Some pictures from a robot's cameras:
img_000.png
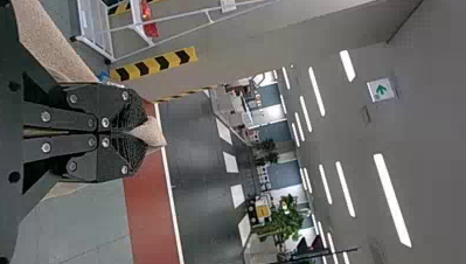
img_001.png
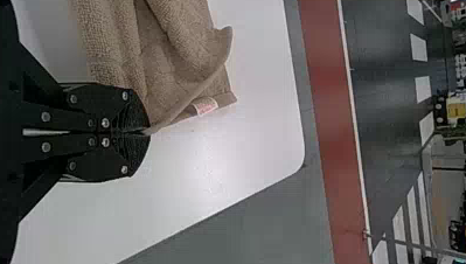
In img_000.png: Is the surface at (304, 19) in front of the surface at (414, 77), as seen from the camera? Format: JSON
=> {"result": true}
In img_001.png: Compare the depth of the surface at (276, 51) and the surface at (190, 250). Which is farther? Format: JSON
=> {"result": "surface at (190, 250)"}
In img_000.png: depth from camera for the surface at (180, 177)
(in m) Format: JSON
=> {"result_m": 3.33}
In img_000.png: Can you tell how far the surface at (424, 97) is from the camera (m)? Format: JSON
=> {"result_m": 2.29}
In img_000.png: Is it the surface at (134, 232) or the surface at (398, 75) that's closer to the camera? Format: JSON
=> {"result": "surface at (134, 232)"}
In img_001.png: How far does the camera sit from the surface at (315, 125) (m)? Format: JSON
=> {"result_m": 2.11}
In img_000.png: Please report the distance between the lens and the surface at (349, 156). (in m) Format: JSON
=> {"result_m": 4.99}
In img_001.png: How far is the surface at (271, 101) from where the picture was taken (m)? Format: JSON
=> {"result_m": 0.37}
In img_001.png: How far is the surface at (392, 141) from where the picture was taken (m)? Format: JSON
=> {"result_m": 3.82}
